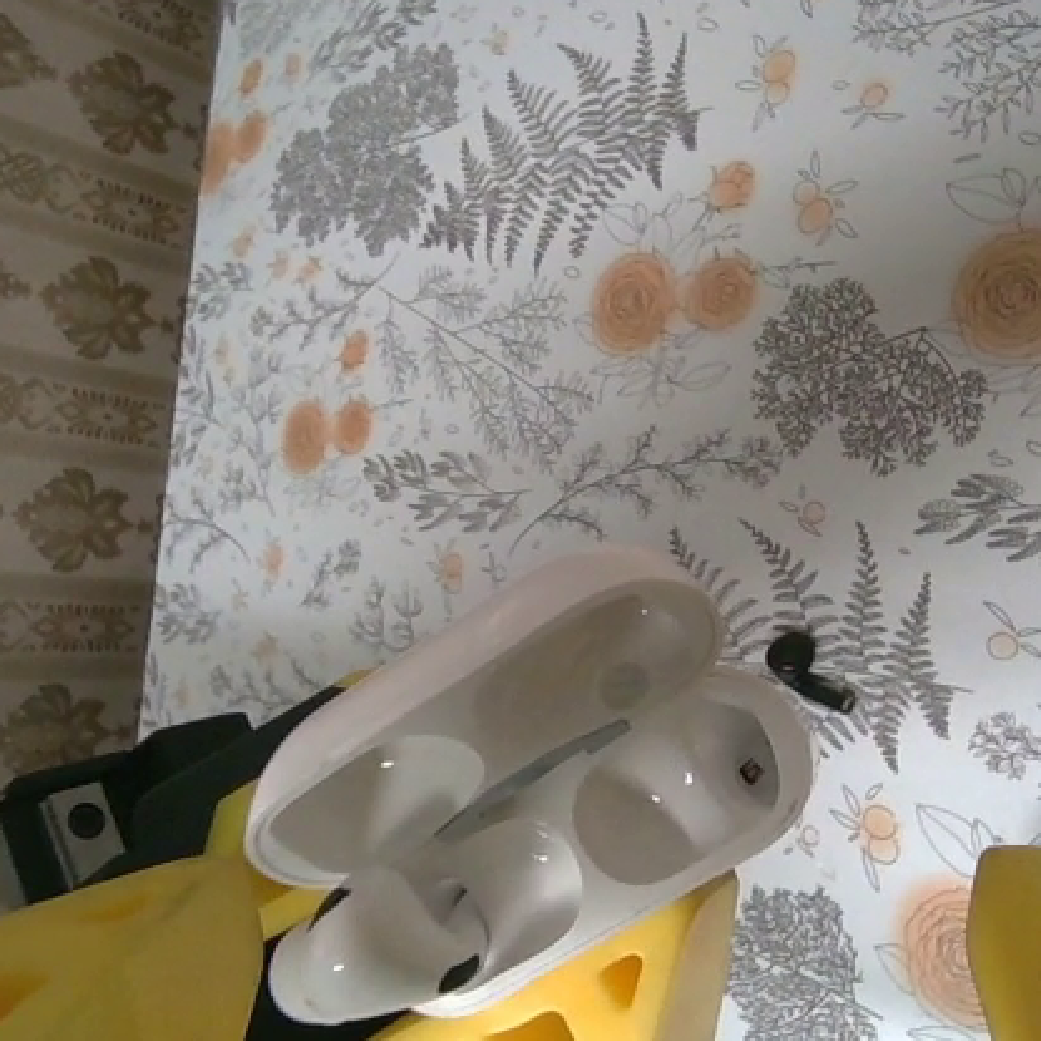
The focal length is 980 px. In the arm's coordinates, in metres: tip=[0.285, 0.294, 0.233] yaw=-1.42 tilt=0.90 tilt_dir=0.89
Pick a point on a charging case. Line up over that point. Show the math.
Charging case: pixel (545, 763)
Going straight down, the gripper lands at: (741, 864)
Offset right in the image ~ -0.017 m
Offset up in the image ~ 0.012 m
Image right, in the arm's axes = (cos(yaw), sin(yaw)) = (cos(-1.42), sin(-1.42)) = (0.150, -0.989)
Image up, in the arm's axes = (-sin(yaw), cos(yaw)) = (0.989, 0.150)
Move = offset right * image right + offset up * image up = -0.017 * (0.150, -0.989) + 0.012 * (0.989, 0.150) = (0.009, 0.019) m
New position = tip + move = (0.285, 0.294) + (0.009, 0.019) = (0.294, 0.313) m
Distance to move = sqrt(0.009**2 + 0.019**2) = 0.021 m
Lined up already (within 0.02 m)? 0.021 >= 0.02, so no
